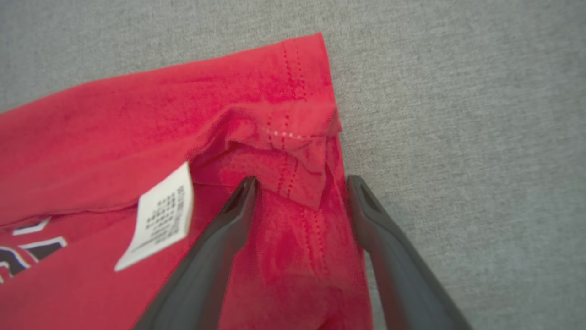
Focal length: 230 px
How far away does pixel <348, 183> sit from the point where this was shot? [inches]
3.9 inches
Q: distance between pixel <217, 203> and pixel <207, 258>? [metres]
0.038 metres
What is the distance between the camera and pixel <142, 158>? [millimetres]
103 millimetres
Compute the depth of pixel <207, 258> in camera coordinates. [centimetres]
6.7 centimetres
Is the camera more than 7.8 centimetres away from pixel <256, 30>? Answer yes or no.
yes
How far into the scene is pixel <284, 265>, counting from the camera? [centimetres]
9.7 centimetres
